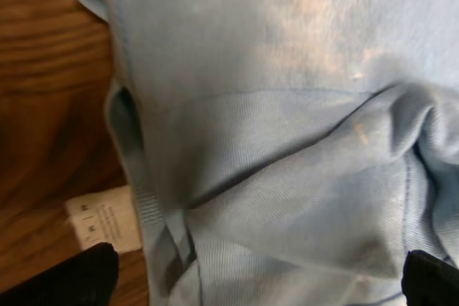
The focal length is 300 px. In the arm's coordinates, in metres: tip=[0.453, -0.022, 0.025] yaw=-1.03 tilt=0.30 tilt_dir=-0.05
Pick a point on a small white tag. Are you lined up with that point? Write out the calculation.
Small white tag: pixel (102, 214)
Going straight down, the gripper lands at: (257, 251)
Gap right in the image ≈ -0.057 m
Gap up in the image ≈ 0.006 m
Image right, in the arm's axes = (cos(yaw), sin(yaw)) = (cos(-1.03), sin(-1.03)) = (0.515, -0.857)
Image up, in the arm's axes = (-sin(yaw), cos(yaw)) = (0.857, 0.515)
Move = gap right · image right + gap up · image up = -0.057 · (0.515, -0.857) + 0.006 · (0.857, 0.515) = (-0.024, 0.052) m
Target = tip + move = (0.453, -0.022) + (-0.024, 0.052) = (0.429, 0.030) m
Distance to move = √((-0.024)² + 0.052²) = 0.057 m
Lined up (within 0.02 m)? 0.057 ≥ 0.02, so no
